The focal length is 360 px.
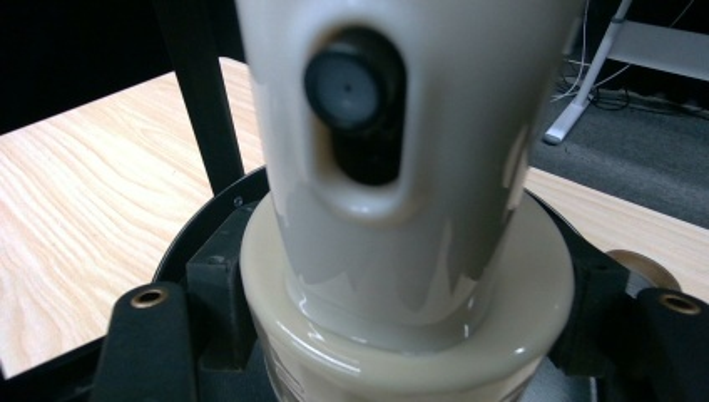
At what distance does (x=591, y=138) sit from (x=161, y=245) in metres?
1.669

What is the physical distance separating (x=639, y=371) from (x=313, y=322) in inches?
2.26

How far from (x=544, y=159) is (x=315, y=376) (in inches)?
59.46

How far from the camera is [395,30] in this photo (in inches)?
1.42

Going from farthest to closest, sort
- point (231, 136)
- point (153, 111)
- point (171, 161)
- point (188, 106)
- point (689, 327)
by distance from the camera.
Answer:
point (153, 111), point (171, 161), point (231, 136), point (188, 106), point (689, 327)

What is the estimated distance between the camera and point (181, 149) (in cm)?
34.8

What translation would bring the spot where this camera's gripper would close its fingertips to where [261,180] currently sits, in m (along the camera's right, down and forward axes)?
(-0.075, -0.024, 0.150)

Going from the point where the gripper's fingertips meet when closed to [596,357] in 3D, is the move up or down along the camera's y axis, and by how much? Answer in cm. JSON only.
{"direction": "down", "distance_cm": 2.4}

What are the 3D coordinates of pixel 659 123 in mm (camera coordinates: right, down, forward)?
(1330, -342, 1561)

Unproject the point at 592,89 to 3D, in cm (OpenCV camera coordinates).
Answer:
(111.3, -52.1, 167.0)

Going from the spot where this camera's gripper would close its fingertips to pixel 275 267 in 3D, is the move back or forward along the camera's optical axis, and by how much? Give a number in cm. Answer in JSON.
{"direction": "back", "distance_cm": 4.0}

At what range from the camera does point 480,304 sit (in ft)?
0.202

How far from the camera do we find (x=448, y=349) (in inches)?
2.40

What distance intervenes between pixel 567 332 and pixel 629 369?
0.012 metres

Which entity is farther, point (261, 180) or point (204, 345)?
point (261, 180)

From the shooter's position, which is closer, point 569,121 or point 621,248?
point 621,248

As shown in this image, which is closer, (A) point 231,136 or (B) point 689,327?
(B) point 689,327

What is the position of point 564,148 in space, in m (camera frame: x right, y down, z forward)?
(0.832, -0.211, 1.421)

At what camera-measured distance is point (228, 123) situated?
0.222 m

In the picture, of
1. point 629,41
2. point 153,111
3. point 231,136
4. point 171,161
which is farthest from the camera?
point 629,41

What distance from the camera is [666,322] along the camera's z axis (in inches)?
2.38

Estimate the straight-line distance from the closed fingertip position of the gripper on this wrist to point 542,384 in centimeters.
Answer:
15.2

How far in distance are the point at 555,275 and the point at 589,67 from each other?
196.8 cm

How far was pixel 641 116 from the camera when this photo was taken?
1598 mm

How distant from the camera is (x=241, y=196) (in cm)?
25.7

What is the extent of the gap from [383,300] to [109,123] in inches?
16.99

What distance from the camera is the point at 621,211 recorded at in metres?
0.294
